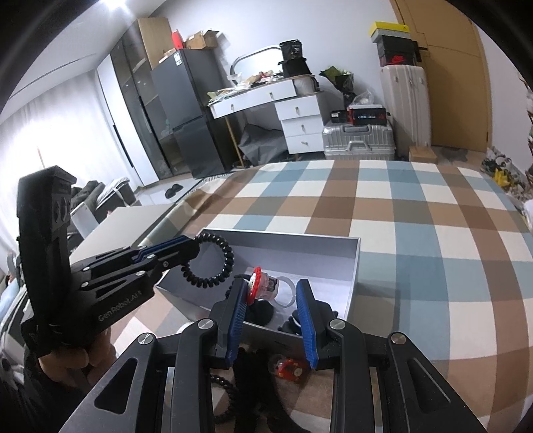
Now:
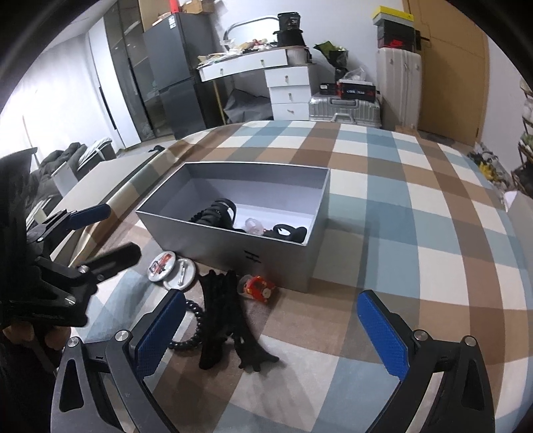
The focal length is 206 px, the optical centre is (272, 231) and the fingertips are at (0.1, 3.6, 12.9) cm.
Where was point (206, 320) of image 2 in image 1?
[237, 397]
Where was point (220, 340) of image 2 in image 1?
[253, 416]
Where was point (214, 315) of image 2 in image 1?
[246, 393]
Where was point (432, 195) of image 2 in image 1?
[460, 236]
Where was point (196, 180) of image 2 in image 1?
[217, 245]
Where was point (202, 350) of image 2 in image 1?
[235, 424]
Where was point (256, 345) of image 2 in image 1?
[289, 421]
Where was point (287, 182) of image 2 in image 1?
[316, 251]
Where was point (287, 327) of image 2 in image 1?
[319, 402]
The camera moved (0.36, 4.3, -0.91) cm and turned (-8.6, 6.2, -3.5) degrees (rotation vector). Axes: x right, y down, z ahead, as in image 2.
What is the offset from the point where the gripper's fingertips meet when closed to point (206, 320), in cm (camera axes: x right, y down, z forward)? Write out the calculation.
Same point in image 1: (237, 397)
Lens distortion: too large to triangulate
Estimated depth ≈ 15.2 cm
Right of the camera ≈ -5.5 cm
Down from the camera ≈ 7.3 cm
Offset = (right, down, depth) − fingertips = (-5.5, 7.3, 15.2) − (0.1, 3.6, 12.9) = (-5.6, 3.7, 2.3) cm
Between the fingers? no
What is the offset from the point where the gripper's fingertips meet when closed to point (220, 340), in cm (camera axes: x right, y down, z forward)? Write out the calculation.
Same point in image 1: (253, 416)
Lens distortion: too large to triangulate
Estimated depth ≈ 14.0 cm
Right of the camera ≈ -4.1 cm
Down from the camera ≈ 8.5 cm
Offset = (right, down, depth) − fingertips = (-4.1, 8.5, 14.0) − (0.1, 3.6, 12.9) = (-4.2, 4.9, 1.1) cm
Between the fingers? no
